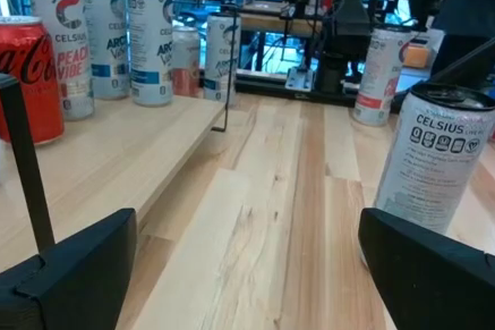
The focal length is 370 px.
**What translation, sideways and vertical only, points the jaws at the black-topped can seen at column 450, row 117, in inches?**
Correction is 5.7 inches right and 0.0 inches up.

**Does the end effector need a leftward or rightward shift to align with the white can seen at column 57, row 3?**
Looks like left.

**How much up or down, in end-effector terms, separates the jaws' aim from the white can seen at column 57, row 3, in inches?**
Approximately 3.2 inches up.

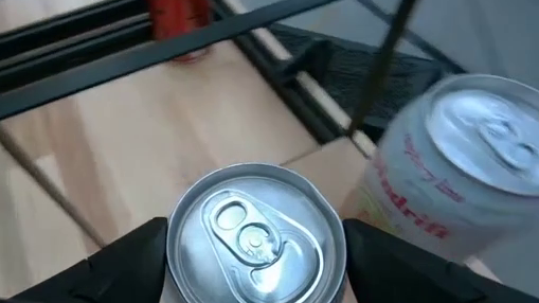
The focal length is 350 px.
**What translation, sideways and vertical only, points the jaws at the red cola can, in inches?**
Correction is 2.1 inches left and 3.8 inches up.

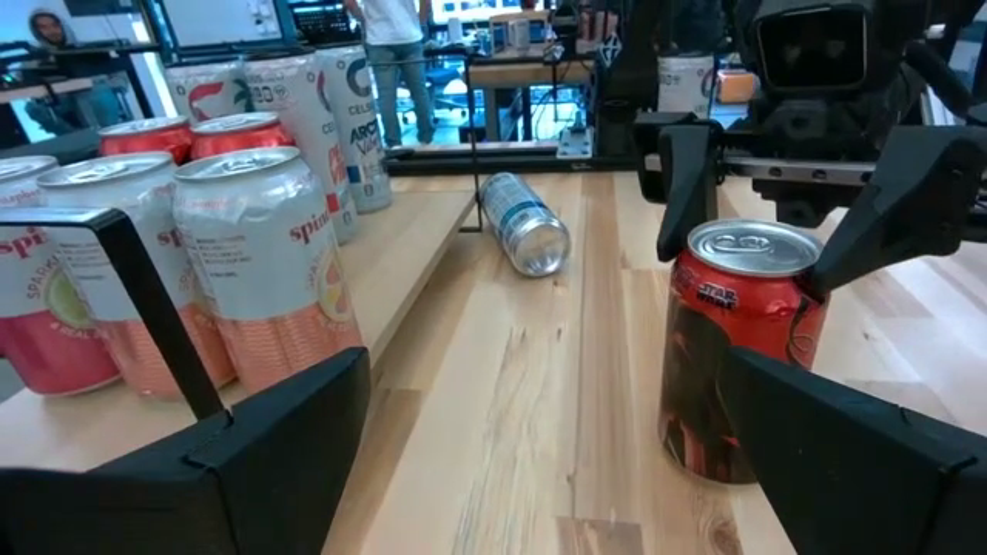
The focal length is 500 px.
**What translation, sideways and vertical only, points the jaws at the red can seen at column 238, row 131, in inches?**
Correction is 6.5 inches left and 1.6 inches up.

